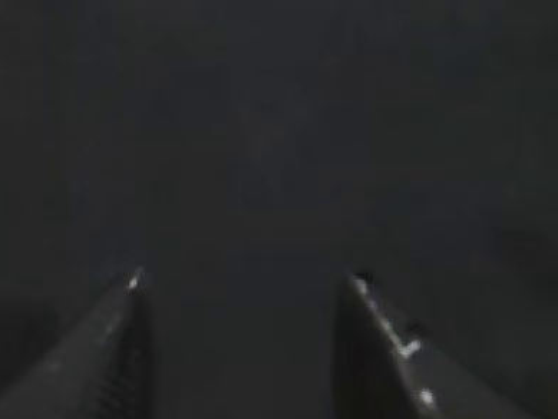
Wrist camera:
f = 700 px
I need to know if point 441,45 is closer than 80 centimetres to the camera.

Yes

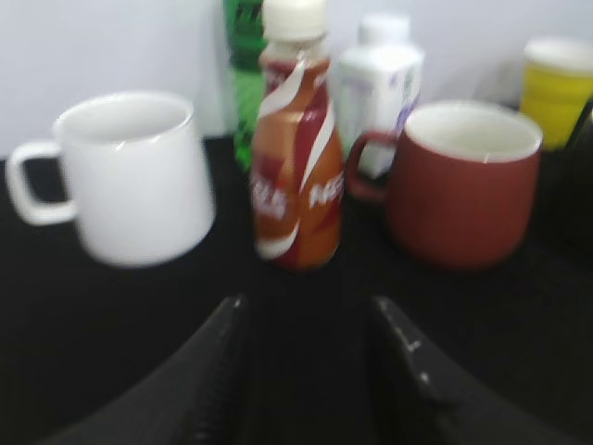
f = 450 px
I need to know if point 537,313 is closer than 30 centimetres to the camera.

Yes

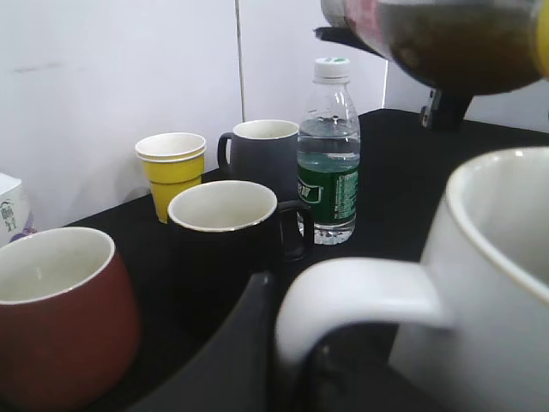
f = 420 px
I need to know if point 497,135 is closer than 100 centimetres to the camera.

Yes

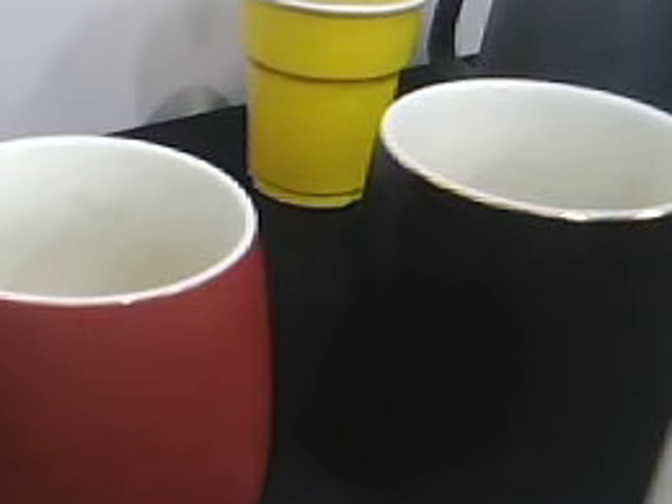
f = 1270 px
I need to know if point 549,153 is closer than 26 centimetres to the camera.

No

